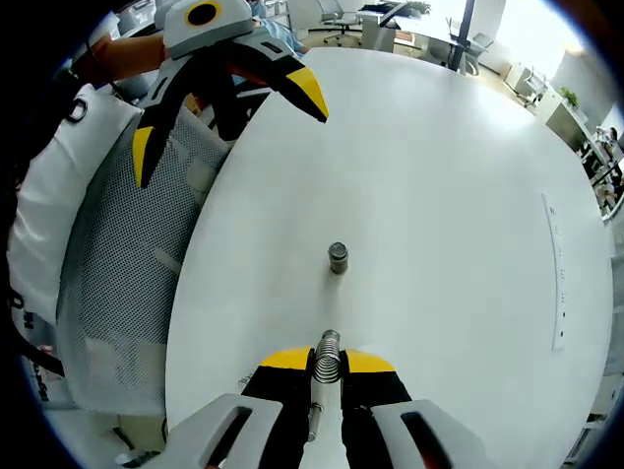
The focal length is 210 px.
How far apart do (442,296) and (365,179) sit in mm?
162

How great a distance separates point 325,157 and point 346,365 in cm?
24.3

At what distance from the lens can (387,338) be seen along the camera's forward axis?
177 millimetres

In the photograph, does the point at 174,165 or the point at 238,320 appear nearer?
the point at 238,320

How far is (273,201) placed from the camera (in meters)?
0.247

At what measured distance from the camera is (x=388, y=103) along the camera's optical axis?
0.992 feet

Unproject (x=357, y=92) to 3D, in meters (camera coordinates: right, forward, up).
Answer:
(0.081, 0.322, 0.272)

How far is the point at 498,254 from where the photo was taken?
0.188 metres

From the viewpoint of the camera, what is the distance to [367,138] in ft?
0.888

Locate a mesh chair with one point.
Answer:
(137, 265)

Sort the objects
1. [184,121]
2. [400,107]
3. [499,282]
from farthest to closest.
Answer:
[400,107]
[184,121]
[499,282]

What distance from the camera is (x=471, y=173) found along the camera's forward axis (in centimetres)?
23.5

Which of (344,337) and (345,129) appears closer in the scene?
(344,337)

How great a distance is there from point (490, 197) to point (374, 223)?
194 mm

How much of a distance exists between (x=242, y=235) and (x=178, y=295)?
0.115 meters

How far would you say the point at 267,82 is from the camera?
14.4cm

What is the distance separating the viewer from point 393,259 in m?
0.205

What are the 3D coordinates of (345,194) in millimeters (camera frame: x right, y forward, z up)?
(39, 239, 47)
